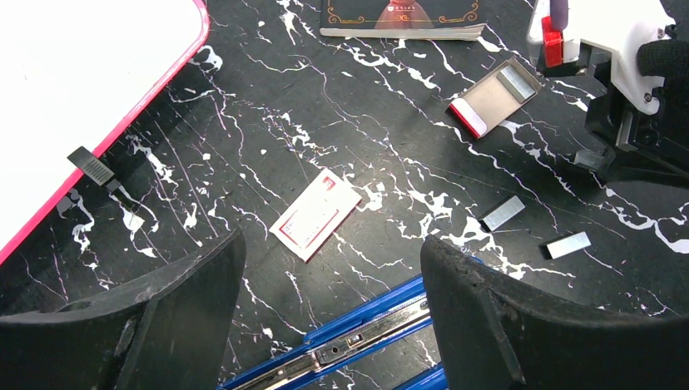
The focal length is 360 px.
Query: how far is it the point at (192, 221) to the blue stapler seen at (355, 328)
I need it in mm. Leave out the unit.
Result: 156
Query: I'd like to know the distance between the point at (429, 175) and the point at (512, 190). I need it in mm. Leave out the unit.
Result: 70
Query: distance the point at (413, 235) and the point at (672, 27)
I need it in mm. Leave out the unit.
Result: 199
Query: camera to the blue stapler seen at (355, 328) distance pls
I need it in mm. Leave out the unit.
Result: 257
Query: The point at (438, 222) vs the point at (672, 27), which is nearer the lens?
Result: point at (672, 27)
